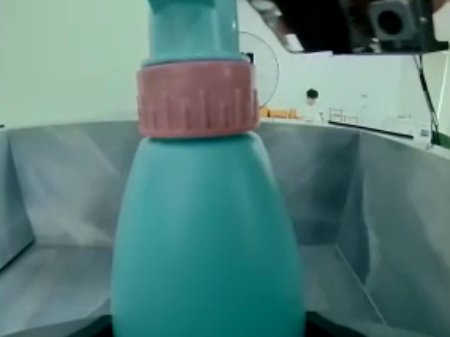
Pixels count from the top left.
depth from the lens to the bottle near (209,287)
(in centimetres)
Depth: 5.6 cm.

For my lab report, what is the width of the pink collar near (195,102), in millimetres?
Probably around 18 mm.

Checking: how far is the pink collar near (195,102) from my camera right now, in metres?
Maybe 0.053 m.

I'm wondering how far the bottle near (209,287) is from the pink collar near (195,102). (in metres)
roughly 0.044 m

